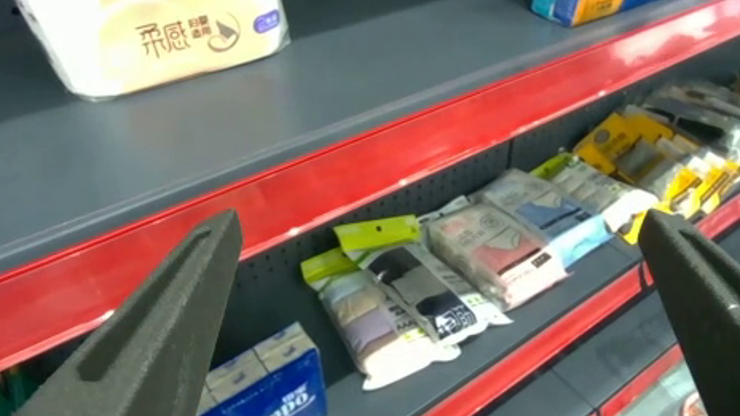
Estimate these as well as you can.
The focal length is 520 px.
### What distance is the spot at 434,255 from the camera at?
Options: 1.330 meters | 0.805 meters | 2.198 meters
0.805 meters

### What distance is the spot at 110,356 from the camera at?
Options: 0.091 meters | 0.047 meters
0.091 meters

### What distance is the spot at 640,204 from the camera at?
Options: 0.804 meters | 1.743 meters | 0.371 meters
0.804 meters

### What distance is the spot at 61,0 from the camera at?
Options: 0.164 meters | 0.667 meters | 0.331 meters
0.331 meters

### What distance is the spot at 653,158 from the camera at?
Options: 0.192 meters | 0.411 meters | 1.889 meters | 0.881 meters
0.881 meters

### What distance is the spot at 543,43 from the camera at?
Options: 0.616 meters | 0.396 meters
0.396 meters

